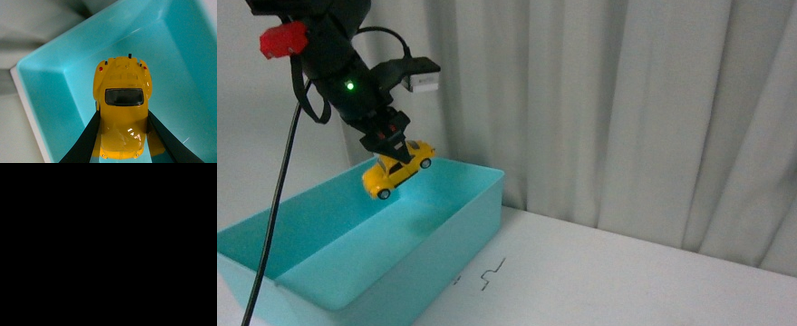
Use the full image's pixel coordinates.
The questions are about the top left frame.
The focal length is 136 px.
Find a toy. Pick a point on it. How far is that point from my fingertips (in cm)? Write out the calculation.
Where the fingertips would meet: at (120, 112), depth ≈ 10.2 cm
Toy: at (123, 112), depth ≈ 8.6 cm
Ahead = object depth − fingertip depth = 8.6 − 10.2 = -1.6 cm
Right of the fingertips ≈ 0.0 cm
Down from the fingertips ≈ -0.3 cm
Total distance = √(ahead² + right² + down²) = √((-1.6)² + 0.0² + (-0.3)²) = 1.6 cm
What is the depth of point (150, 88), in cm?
9.5
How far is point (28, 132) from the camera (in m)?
0.319
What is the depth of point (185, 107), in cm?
23.7
